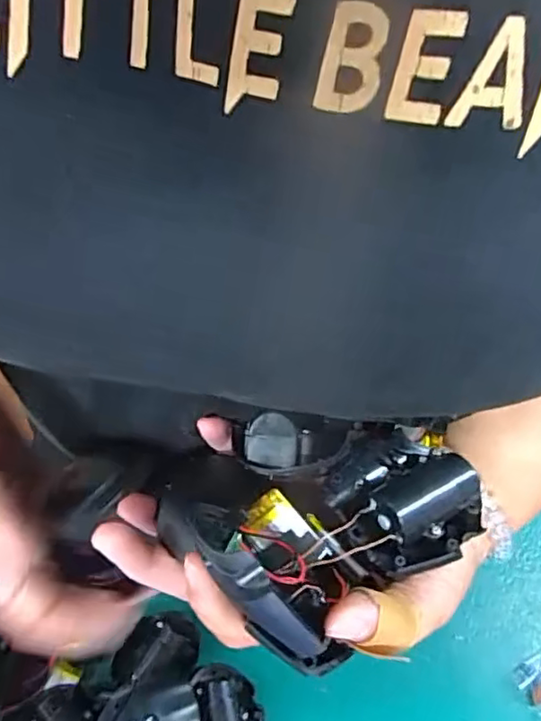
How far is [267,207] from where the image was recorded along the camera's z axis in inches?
5.52

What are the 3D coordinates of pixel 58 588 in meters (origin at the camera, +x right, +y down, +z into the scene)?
(-0.092, 0.101, 0.263)

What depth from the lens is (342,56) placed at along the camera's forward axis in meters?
0.119

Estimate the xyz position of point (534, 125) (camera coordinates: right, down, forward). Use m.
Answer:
(0.049, -0.043, 0.118)

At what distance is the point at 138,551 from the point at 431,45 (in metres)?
0.184

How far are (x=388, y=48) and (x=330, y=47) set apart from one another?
0.034ft

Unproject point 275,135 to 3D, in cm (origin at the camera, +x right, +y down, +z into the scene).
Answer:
(0.1, -4.4, 12.9)

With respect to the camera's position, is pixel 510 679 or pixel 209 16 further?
pixel 510 679

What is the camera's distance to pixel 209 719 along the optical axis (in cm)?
36.5

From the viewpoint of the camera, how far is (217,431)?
0.849 ft

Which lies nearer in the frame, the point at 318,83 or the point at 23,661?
the point at 318,83

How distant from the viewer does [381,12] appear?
11.4 cm

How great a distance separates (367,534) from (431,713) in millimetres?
253

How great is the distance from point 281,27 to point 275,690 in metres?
0.390

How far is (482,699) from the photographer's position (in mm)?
385

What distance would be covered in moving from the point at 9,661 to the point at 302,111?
1.300ft

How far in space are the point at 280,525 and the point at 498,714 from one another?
0.935 feet

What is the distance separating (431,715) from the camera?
383 millimetres

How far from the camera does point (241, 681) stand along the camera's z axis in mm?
378

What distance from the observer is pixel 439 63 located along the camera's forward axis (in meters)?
0.115

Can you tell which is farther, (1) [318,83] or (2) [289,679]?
(2) [289,679]
